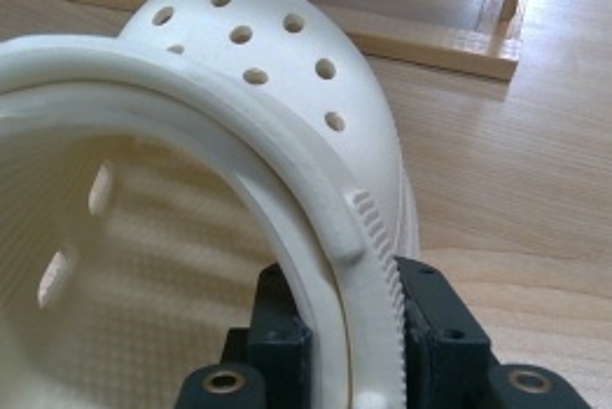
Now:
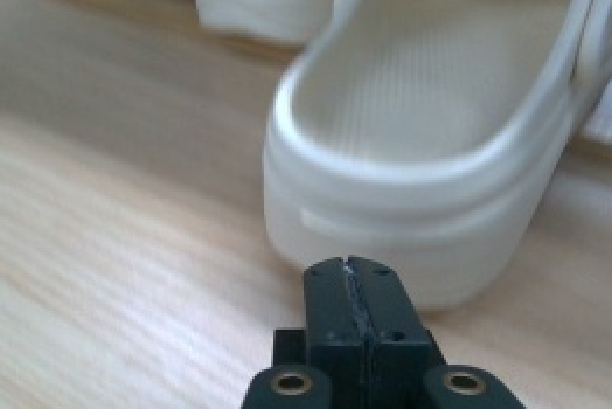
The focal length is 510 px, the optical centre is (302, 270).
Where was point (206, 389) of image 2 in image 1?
out of view
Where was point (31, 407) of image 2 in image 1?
out of view
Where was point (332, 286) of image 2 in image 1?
on the gripper
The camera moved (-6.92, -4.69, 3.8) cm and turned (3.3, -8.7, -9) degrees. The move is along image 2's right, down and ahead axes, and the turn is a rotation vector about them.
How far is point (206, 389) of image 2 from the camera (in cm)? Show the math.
In image 1: out of view, so can't triangulate
Estimated depth ≈ 16.3 cm
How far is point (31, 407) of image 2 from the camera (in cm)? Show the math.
In image 1: out of view, so can't triangulate
Estimated depth ≈ 16.3 cm
